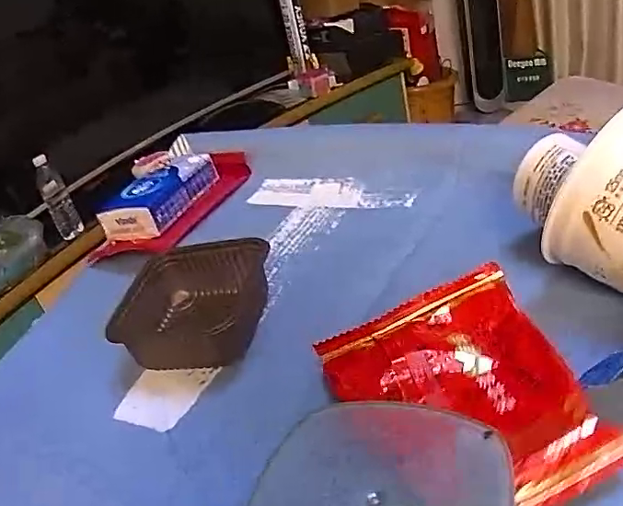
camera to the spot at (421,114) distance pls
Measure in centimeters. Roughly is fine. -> Somewhere near 222 cm.
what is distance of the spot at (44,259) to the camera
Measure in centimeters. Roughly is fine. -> Close to 130 cm.
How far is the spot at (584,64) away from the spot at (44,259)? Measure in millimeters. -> My estimate is 2392 mm.
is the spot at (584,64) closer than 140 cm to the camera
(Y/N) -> N
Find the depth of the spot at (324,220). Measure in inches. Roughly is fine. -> It's about 13 in away.
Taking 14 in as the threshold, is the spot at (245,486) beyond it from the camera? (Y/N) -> N
